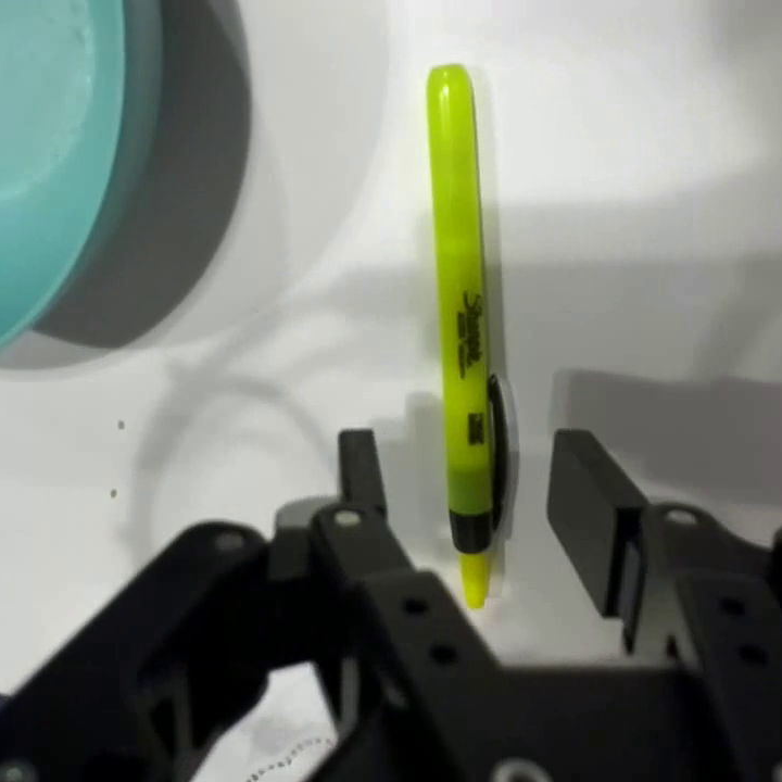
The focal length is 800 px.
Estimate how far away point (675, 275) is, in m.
0.21
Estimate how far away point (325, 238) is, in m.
0.23
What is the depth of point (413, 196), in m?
0.22
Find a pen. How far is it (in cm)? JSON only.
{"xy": [448, 83], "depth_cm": 20.1}
